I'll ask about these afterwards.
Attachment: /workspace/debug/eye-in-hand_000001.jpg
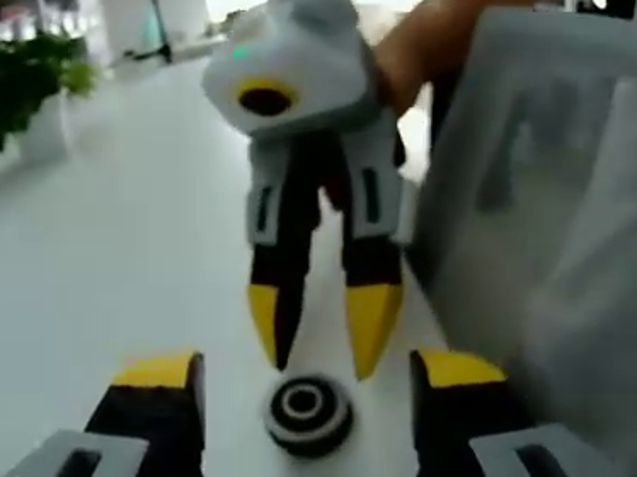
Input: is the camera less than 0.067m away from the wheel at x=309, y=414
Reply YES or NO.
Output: NO
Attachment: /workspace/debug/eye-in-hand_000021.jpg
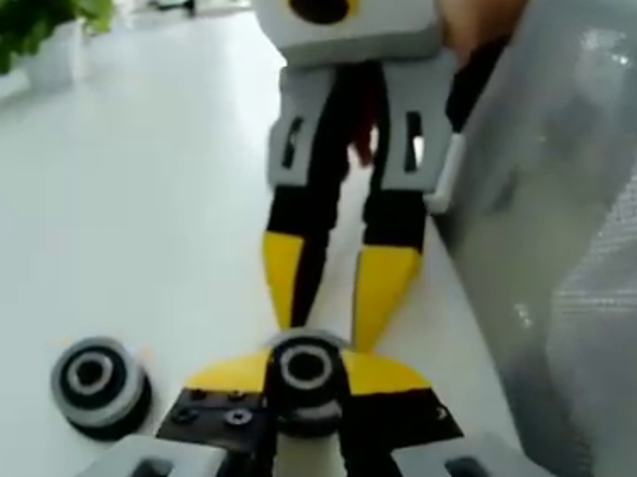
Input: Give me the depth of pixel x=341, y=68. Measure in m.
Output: 0.152
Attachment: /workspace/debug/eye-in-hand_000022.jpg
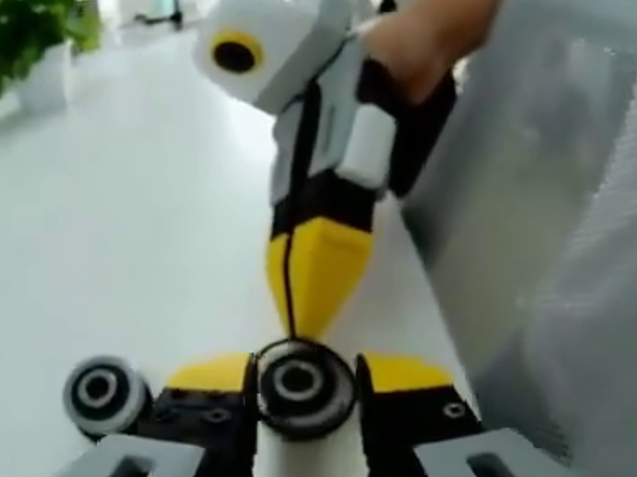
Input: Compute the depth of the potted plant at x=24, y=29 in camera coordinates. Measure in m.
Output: 0.417
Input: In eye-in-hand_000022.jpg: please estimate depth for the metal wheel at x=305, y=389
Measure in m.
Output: 0.138
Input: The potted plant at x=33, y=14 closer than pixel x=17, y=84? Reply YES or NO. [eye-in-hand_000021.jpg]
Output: YES
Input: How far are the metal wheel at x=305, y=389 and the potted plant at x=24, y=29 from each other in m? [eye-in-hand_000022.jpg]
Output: 0.739
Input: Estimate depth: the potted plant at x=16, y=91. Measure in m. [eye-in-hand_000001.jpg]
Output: 0.468
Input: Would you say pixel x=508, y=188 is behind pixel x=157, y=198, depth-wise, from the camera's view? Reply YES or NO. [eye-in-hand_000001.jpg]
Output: NO
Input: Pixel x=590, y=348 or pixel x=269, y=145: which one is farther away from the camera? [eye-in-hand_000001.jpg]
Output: pixel x=269, y=145
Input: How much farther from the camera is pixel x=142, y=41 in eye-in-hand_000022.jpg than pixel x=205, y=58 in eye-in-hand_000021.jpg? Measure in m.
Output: 0.691
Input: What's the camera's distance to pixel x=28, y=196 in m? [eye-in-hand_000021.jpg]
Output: 0.240
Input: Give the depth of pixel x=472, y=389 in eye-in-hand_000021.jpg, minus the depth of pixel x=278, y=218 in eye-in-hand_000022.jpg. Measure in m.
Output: -0.039
